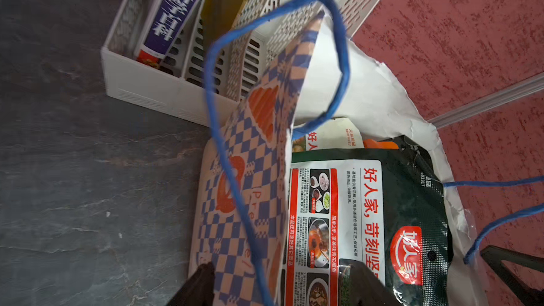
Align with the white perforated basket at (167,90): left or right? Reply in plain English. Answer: left
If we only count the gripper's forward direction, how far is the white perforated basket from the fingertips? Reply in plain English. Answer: About 22.5 cm along the axis.
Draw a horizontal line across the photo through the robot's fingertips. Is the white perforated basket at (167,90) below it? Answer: No.
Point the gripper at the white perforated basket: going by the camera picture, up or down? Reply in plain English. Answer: It's up.
